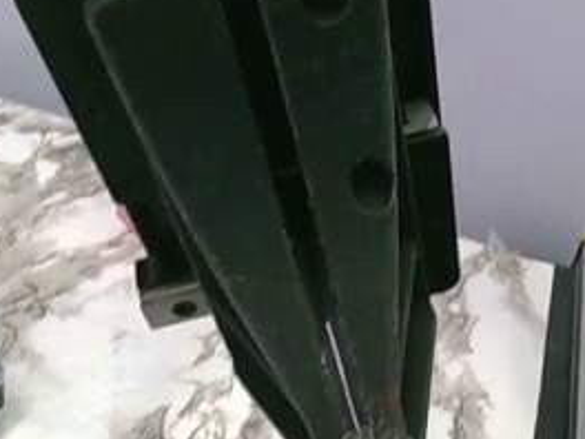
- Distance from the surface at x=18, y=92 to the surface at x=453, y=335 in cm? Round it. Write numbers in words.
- forty-seven centimetres
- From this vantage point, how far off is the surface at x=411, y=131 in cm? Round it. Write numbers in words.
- nineteen centimetres
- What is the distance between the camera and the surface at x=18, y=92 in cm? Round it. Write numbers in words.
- eighty-four centimetres
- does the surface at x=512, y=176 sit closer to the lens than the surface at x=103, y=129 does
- nope
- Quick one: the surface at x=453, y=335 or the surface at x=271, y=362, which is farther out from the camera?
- the surface at x=453, y=335
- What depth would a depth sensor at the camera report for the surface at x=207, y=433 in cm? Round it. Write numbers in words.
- forty-seven centimetres
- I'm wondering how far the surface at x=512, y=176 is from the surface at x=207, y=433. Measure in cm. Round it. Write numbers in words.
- thirty-eight centimetres
